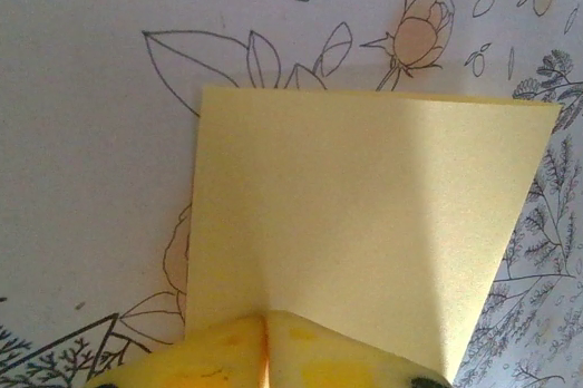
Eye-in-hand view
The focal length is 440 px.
- range to the paper at column 359, row 213 from gripper tips: 1.3 inches
